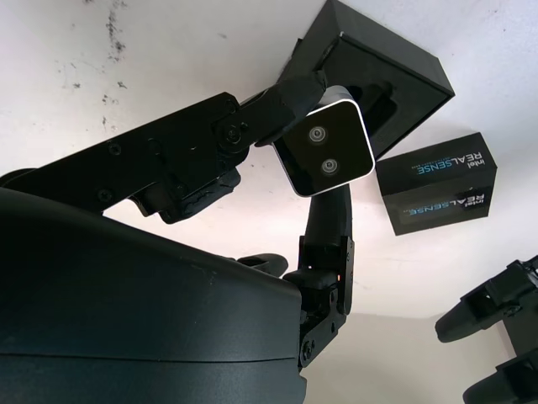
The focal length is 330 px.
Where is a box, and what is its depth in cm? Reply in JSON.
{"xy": [378, 67], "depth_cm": 17.6}
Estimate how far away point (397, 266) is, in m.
0.558
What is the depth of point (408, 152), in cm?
29.6
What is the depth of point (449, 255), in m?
0.523
